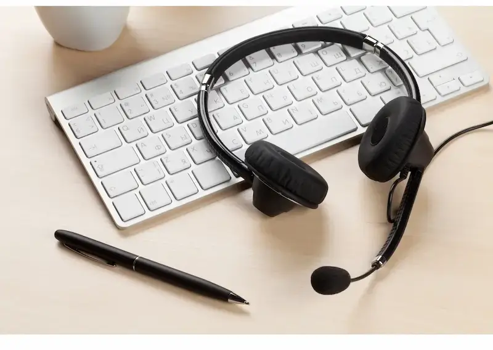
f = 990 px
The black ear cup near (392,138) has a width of 57 millimeters.
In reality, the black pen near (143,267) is 9 millimeters wide.
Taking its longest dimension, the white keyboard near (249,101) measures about 280 millimeters.
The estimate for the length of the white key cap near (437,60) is 40 millimeters.
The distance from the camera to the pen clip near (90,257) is 640 millimeters.
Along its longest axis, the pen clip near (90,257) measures 36 millimeters.
